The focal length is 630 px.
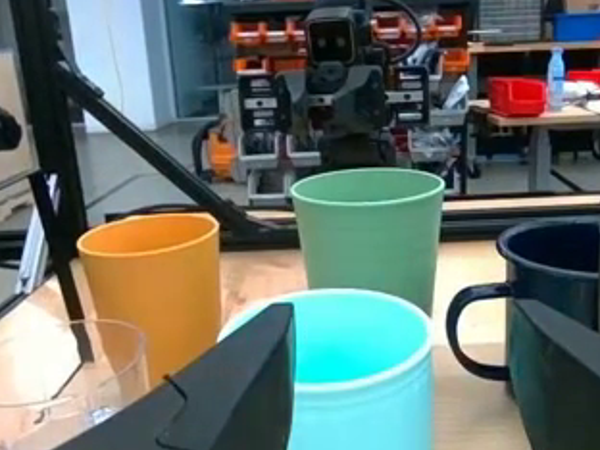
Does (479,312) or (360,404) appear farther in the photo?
(479,312)

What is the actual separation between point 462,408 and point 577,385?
0.28m

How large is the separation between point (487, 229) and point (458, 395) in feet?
1.40

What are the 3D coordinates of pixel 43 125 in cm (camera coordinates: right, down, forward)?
(-30.1, -11.7, 75.0)

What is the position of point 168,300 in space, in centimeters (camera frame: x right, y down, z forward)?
(-7.1, 4.1, 34.4)

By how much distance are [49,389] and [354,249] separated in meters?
0.16

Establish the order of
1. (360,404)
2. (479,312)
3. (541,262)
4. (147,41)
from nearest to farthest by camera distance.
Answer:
(360,404), (541,262), (479,312), (147,41)

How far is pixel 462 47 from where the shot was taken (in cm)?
224.0

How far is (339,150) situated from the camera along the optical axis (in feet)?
2.34

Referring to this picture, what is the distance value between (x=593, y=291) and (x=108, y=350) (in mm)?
229

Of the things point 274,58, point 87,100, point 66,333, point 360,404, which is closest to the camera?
point 360,404

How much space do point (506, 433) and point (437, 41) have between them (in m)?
2.08

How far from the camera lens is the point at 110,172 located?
16.171 feet

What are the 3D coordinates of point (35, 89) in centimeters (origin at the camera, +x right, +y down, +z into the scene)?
(-30.5, -15.7, 73.7)

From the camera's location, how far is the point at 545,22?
4338 millimetres

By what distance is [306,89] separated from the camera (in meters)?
0.58

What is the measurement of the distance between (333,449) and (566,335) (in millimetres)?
146

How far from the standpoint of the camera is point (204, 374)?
7.7 centimetres

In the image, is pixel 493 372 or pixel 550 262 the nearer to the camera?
pixel 493 372

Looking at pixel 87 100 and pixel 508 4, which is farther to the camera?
pixel 508 4

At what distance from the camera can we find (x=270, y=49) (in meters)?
2.32

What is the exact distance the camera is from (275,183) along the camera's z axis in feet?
8.00

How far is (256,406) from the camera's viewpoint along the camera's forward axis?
0.254ft
